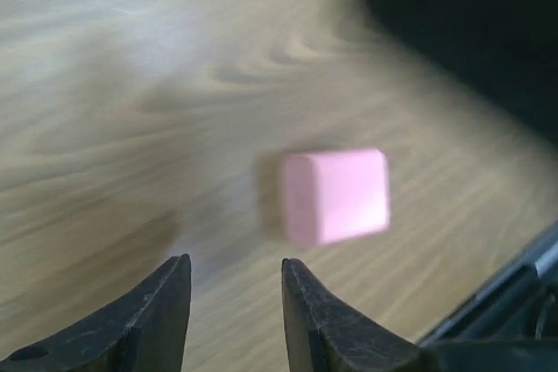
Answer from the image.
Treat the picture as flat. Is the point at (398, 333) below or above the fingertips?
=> The point at (398, 333) appears below the fingertips in the picture.
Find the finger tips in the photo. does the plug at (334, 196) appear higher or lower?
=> In the photo, the plug at (334, 196) appears higher than the finger tips.
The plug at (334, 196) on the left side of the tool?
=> Nope
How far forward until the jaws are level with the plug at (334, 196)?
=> About 4.8 centimeters, forward only.
